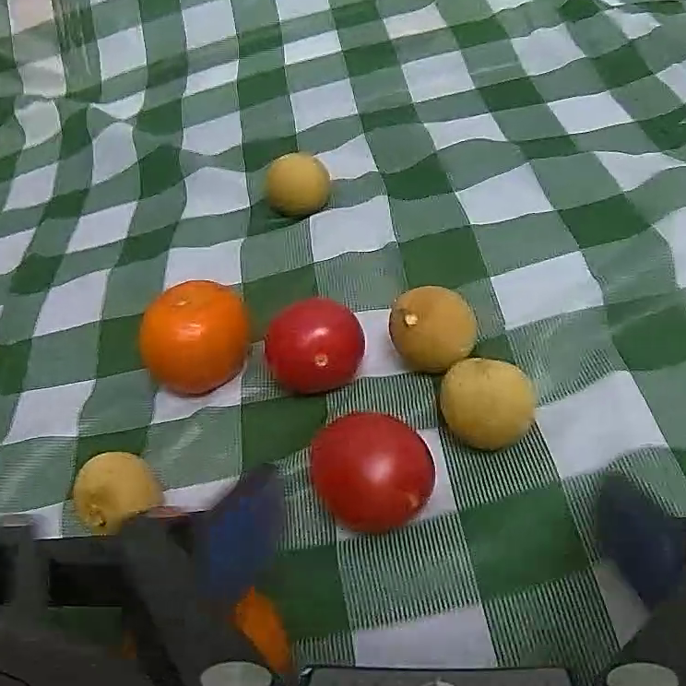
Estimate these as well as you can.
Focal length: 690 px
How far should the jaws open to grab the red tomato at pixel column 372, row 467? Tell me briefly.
Roughly 1.2 in.
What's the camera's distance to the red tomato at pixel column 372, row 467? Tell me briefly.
About 6.5 in.
